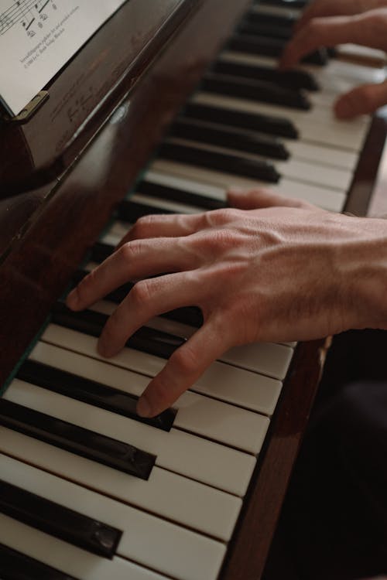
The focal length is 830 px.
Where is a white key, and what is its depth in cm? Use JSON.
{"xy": [145, 439], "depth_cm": 44.5}
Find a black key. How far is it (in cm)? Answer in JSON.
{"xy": [90, 393], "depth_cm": 46.0}
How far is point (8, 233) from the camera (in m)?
0.432
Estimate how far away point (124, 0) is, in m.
0.507
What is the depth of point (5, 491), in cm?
43.0
